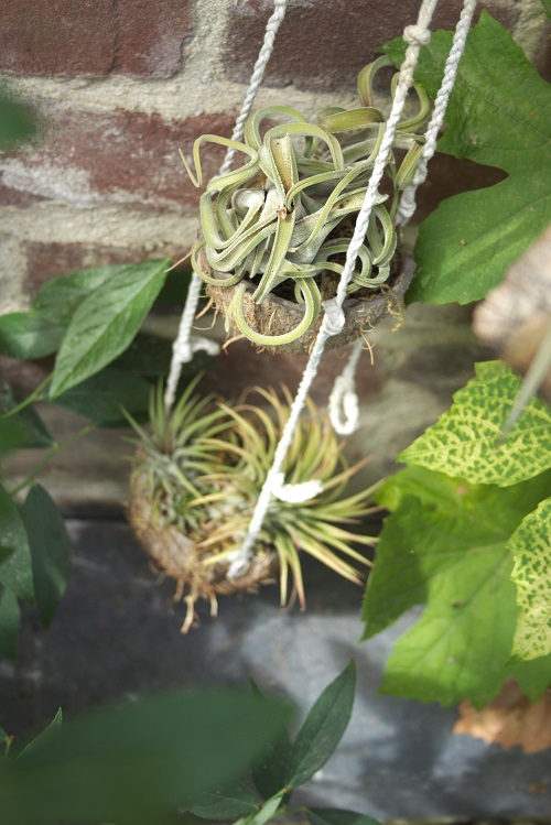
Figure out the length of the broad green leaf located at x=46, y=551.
approximately 88 millimeters
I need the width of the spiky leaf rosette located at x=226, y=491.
approximately 160 millimeters
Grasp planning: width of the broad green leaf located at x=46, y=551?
approximately 24 millimeters
